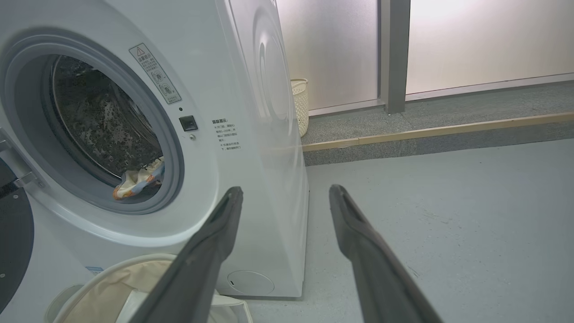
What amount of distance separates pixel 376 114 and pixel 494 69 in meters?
0.64

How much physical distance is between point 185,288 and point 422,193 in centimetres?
90.2

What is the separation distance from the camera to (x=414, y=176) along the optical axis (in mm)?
881

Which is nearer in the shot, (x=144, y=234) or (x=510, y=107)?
(x=144, y=234)

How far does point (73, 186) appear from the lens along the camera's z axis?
45.3 cm

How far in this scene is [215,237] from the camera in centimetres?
8.0

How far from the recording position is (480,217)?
0.65m

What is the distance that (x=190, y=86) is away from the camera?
288 mm

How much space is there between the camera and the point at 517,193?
687 millimetres

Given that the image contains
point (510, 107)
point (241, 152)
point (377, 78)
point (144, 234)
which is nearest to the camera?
point (241, 152)

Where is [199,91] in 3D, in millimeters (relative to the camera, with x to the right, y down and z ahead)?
(-112, -91, 290)

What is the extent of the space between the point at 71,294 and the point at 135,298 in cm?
15.4

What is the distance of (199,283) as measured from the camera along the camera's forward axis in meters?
0.07

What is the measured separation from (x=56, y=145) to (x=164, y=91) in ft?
1.12

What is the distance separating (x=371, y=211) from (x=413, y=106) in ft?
2.42

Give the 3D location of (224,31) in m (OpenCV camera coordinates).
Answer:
(-0.070, -0.149, 0.254)

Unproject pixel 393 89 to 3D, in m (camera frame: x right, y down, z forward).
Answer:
(0.551, -0.357, 1.114)

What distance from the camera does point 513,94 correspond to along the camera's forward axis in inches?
41.12

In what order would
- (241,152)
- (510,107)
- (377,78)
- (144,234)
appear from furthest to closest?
(377,78), (510,107), (144,234), (241,152)

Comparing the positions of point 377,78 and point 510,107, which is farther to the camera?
point 377,78

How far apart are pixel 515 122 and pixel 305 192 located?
91.5 centimetres

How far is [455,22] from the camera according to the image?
1021 mm
